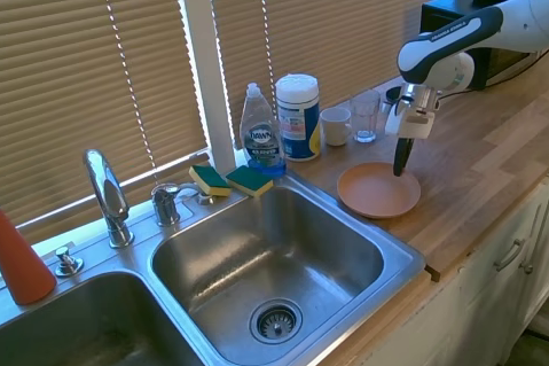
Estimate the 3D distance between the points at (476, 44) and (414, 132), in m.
0.311
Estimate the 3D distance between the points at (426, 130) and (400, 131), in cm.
15.5
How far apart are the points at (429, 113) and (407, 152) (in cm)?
11.1
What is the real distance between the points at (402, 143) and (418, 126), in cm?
6.1
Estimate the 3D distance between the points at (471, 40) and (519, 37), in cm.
8.3
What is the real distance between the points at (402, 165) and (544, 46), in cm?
43.7
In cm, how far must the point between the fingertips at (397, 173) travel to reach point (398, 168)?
1.9
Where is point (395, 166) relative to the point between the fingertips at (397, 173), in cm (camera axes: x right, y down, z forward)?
-0.4, -1.8, -0.8
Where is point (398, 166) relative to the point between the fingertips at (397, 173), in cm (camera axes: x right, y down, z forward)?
0.1, -1.8, -1.2
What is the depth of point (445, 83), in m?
0.994
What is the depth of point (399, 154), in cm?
112.5
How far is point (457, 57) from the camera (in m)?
0.990
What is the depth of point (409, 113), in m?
1.067
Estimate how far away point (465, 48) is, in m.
0.882
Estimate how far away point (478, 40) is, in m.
0.855
